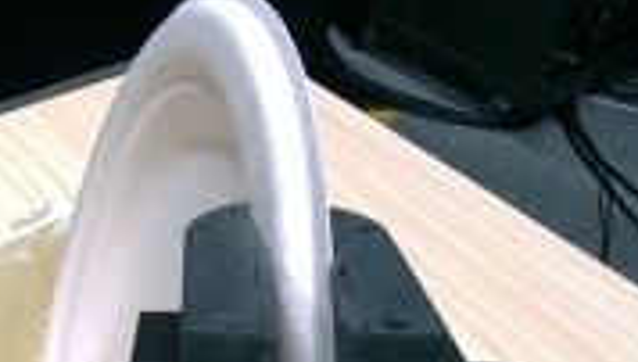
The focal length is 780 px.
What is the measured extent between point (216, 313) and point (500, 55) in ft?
5.893

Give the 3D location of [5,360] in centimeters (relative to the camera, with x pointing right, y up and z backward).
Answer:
(-9.9, -5.6, -23.2)

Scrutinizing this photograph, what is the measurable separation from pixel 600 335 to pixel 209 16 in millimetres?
379

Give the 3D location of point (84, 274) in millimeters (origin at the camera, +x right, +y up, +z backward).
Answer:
(-64, -25, -205)

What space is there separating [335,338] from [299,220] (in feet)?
0.048

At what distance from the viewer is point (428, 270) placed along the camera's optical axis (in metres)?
0.466

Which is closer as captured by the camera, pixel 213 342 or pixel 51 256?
pixel 213 342

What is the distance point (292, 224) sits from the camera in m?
0.090

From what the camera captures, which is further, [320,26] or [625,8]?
[625,8]

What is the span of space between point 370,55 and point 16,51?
91.1cm

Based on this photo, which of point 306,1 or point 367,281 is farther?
point 306,1

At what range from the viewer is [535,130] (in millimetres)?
1879

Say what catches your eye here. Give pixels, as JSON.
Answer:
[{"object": "plate", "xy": [216, 130]}]

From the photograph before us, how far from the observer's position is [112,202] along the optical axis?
0.198 meters

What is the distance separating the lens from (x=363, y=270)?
0.089m

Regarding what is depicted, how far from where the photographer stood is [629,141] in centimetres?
191.1

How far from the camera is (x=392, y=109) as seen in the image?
185.9 cm

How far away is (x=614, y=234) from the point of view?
1616 mm
